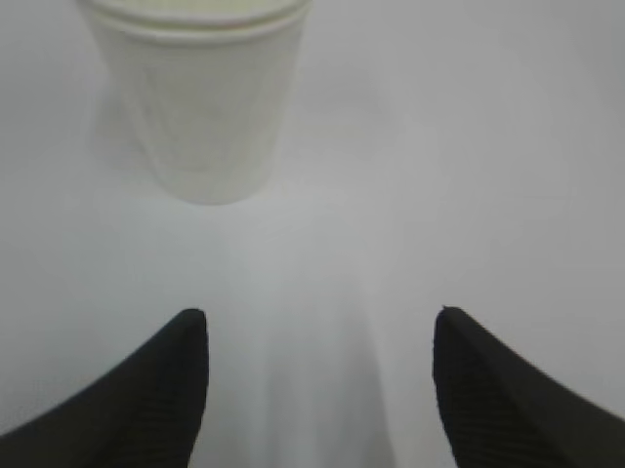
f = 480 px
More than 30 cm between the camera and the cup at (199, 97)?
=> nope
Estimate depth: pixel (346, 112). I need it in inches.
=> Estimated at 9.7 in.
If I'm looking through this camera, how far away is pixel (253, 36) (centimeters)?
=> 13.3 cm from the camera.
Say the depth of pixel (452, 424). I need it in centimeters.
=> It's 10.5 cm away.
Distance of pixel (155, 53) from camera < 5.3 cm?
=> nope
